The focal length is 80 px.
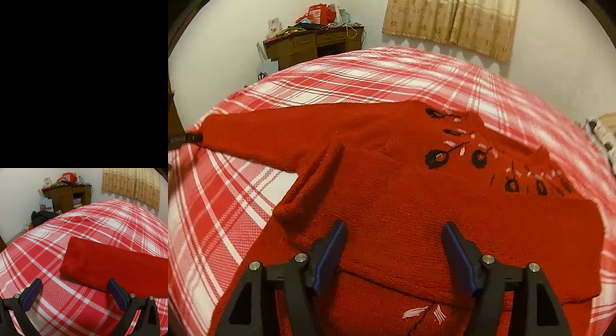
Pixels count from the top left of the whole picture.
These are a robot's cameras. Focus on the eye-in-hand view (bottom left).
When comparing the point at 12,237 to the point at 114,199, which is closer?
the point at 114,199

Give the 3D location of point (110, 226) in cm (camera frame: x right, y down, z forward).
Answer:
(8.8, -8.3, 23.7)

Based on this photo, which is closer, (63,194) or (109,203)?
(109,203)

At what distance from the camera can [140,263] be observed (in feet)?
0.473

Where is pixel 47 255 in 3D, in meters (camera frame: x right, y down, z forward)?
(-0.073, 0.007, 0.146)

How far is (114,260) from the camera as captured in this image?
0.143m

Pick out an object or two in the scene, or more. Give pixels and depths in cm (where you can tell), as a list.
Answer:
- cluttered brown desk [66,196]: 117.4 cm
- beige curtain [132,183]
- paper bag [46,205]: 127.4 cm
- plaid bed [50,271]: 12.4 cm

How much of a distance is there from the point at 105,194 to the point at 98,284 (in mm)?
2226

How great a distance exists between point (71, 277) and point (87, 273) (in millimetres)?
27

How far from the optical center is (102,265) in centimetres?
13.3

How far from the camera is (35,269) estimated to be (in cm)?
12.2

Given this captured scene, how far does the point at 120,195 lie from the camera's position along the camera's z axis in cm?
141.3

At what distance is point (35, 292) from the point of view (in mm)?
76

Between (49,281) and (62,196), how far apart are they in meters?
1.469

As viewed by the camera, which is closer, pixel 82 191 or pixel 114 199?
pixel 114 199

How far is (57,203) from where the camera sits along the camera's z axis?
1228 millimetres

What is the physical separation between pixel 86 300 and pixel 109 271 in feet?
0.198

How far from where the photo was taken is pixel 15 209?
0.860 m
